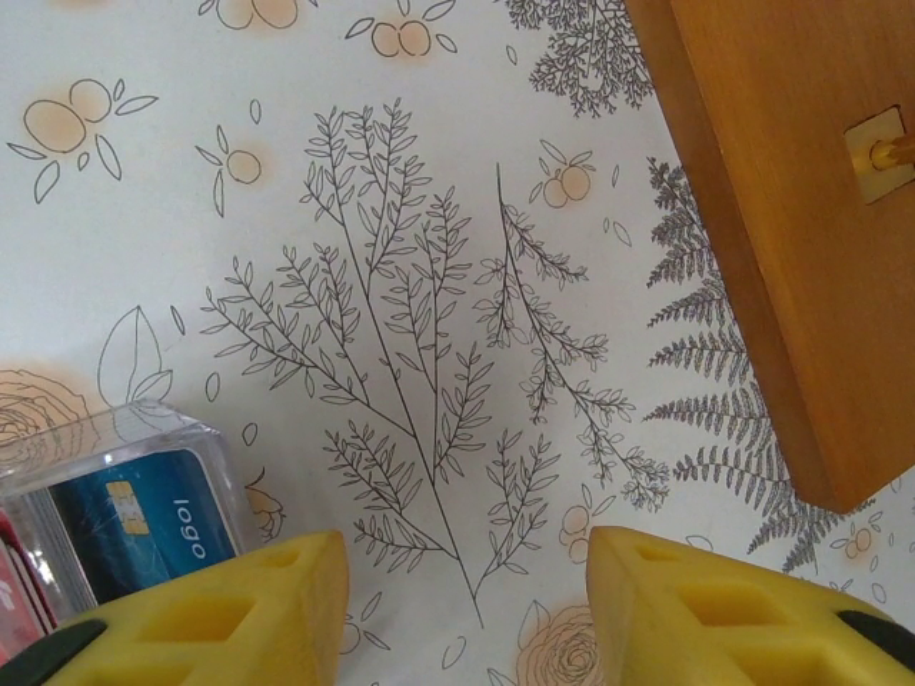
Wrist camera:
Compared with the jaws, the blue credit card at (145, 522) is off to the left.
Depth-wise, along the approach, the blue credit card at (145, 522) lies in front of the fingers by 1 cm.
